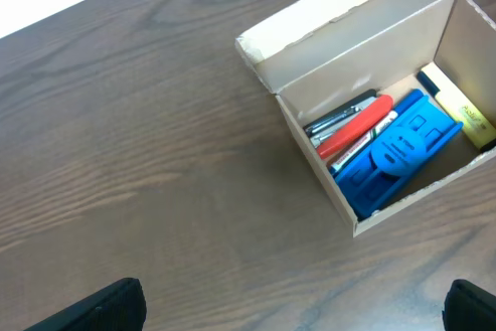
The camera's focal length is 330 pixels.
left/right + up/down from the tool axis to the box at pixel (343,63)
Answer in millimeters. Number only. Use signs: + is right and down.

(47, -38)

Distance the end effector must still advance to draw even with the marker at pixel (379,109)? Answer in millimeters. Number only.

289

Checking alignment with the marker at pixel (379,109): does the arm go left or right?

right

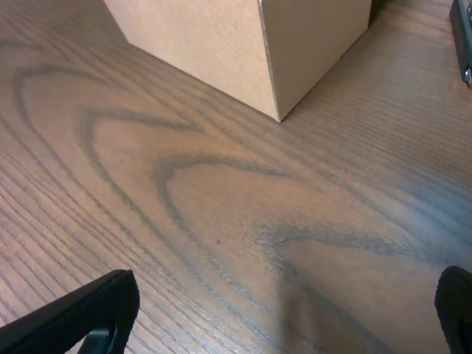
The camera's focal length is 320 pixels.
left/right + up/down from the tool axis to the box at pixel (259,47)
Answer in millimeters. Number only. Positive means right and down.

(-15, -62)

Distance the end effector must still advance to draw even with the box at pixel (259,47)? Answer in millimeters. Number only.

131

